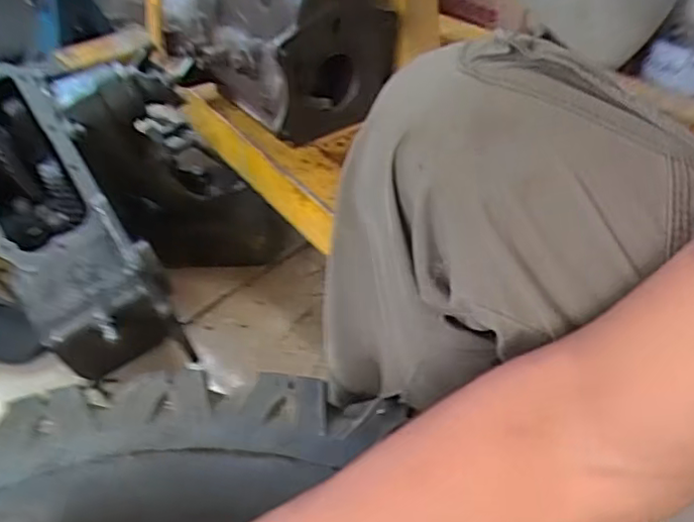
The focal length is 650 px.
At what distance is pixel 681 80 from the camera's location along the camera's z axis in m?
1.060

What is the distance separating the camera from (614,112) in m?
0.289

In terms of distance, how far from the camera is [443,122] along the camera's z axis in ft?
0.955

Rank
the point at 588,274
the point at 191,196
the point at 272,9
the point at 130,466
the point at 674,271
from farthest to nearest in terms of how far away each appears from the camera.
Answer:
1. the point at 191,196
2. the point at 272,9
3. the point at 130,466
4. the point at 588,274
5. the point at 674,271

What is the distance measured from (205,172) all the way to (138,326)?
296 mm

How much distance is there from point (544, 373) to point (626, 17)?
3.435 ft

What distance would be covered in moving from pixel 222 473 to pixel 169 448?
0.042 metres

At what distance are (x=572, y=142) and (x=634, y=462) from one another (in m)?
0.131

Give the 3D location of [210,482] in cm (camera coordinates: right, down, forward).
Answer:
(-9.6, 15.4, 44.3)

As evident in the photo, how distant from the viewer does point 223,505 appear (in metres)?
0.438

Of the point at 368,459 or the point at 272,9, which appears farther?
the point at 272,9

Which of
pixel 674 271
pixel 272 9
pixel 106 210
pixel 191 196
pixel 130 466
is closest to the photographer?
pixel 674 271

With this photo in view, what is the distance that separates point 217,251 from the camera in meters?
0.879

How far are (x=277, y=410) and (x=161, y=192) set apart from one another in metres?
0.433

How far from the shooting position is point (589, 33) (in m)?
1.147

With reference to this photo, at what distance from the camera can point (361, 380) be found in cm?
52.7

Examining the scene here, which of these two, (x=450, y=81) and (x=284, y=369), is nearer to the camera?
(x=450, y=81)

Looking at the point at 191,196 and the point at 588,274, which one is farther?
the point at 191,196

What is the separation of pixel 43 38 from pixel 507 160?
3.663 feet

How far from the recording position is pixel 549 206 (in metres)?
0.280

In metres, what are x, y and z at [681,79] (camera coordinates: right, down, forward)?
(0.533, -0.289, 1.059)

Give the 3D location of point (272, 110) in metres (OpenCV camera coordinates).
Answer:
(-0.092, -0.185, 0.799)

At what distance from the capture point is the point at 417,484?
27.5 centimetres
